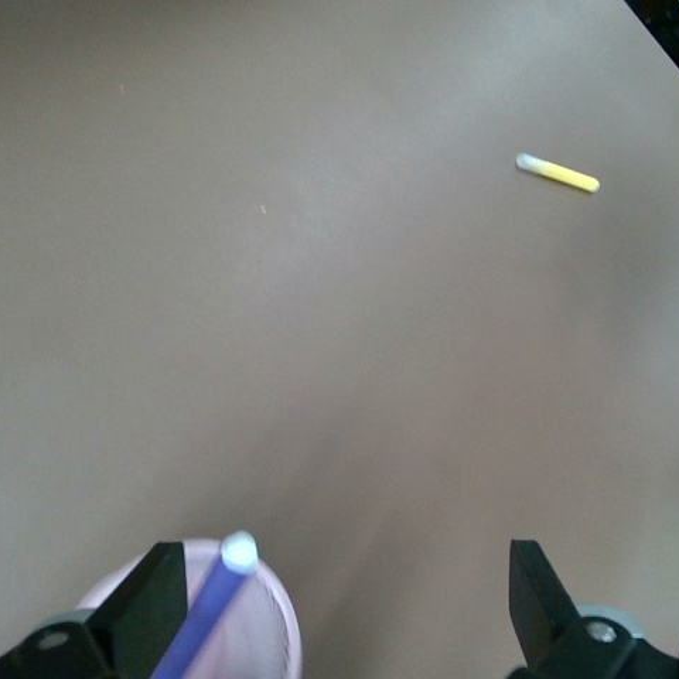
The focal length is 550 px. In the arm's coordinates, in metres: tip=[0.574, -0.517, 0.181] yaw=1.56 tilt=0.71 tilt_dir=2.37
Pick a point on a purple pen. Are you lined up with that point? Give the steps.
Purple pen: at (211, 610)
Going straight down, the gripper lands at: (201, 567)
Offset right in the picture ≈ -0.023 m
Offset up in the picture ≈ -0.017 m
Picture right, in the arm's axes = (cos(yaw), sin(yaw)) = (cos(1.56), sin(1.56)) = (0.011, 1.000)
Picture up, in the arm's axes = (-sin(yaw), cos(yaw)) = (-1.000, 0.011)
Move = offset right × picture right + offset up × picture up = -0.023 × (0.011, 1.000) + (-0.017) × (-1.000, 0.011) = (0.017, -0.023) m
New position = tip + move = (0.574, -0.517) + (0.017, -0.023) = (0.591, -0.540) m
Length of the move = √(0.017² + (-0.023)²) = 0.029 m
Lined up (within 0.02 m)? 0.029 ≥ 0.02, so no
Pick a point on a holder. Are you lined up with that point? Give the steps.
Holder: at (273, 628)
Going straight down, the gripper lands at: (201, 567)
Offset right in the picture ≈ 0.024 m
Offset up in the picture ≈ -0.029 m
Picture right, in the arm's axes = (cos(yaw), sin(yaw)) = (cos(1.56), sin(1.56)) = (0.011, 1.000)
Picture up, in the arm's axes = (-sin(yaw), cos(yaw)) = (-1.000, 0.011)
Move = offset right × picture right + offset up × picture up = 0.024 × (0.011, 1.000) + (-0.029) × (-1.000, 0.011) = (0.029, 0.024) m
New position = tip + move = (0.574, -0.517) + (0.029, 0.024) = (0.603, -0.493) m
Length of the move = √(0.029² + 0.024²) = 0.038 m
Lined up (within 0.02 m)? 0.038 ≥ 0.02, so no
